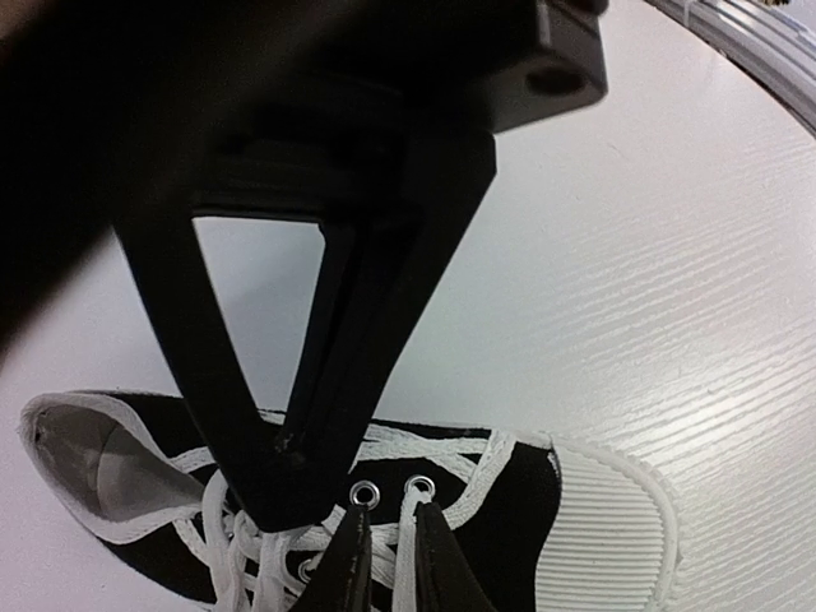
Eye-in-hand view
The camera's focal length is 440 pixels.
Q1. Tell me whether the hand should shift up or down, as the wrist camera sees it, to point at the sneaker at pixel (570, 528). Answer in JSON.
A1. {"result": "down"}

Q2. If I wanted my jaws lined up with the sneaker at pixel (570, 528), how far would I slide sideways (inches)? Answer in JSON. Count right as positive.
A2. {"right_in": 1.9}

